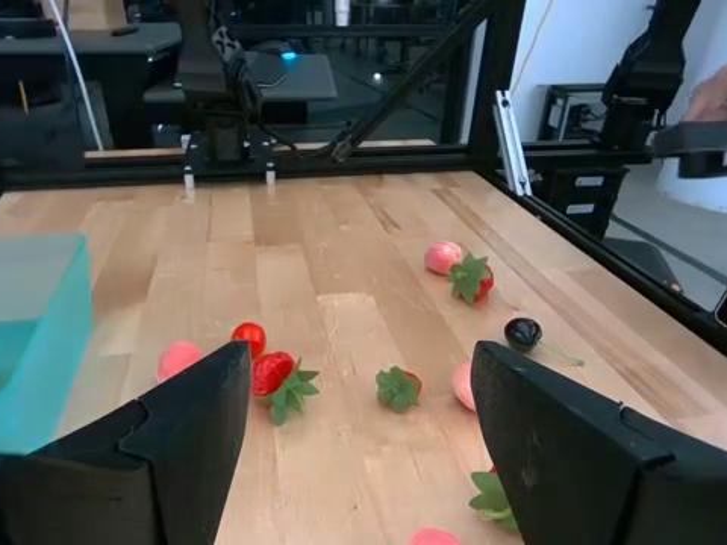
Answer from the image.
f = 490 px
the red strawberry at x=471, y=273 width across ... 3.5 cm.
